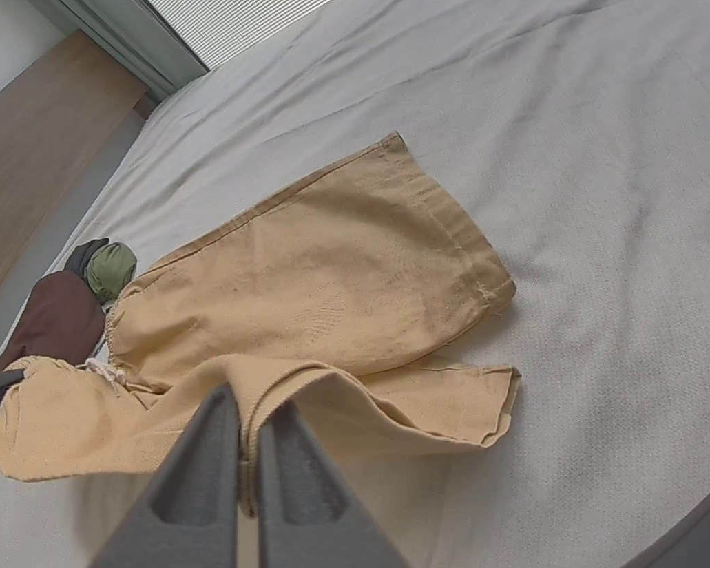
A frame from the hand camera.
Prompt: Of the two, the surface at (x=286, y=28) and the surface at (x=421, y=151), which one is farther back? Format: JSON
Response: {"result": "surface at (x=286, y=28)"}

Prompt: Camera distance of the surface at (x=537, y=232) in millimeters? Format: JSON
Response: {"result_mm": 264}

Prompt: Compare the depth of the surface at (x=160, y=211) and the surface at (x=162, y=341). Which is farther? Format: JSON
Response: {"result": "surface at (x=160, y=211)"}

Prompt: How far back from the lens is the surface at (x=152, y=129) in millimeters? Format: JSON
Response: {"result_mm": 997}

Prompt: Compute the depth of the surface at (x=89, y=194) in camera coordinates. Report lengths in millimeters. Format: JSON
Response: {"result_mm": 918}

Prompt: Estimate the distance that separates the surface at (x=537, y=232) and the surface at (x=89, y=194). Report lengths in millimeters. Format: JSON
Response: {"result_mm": 1210}

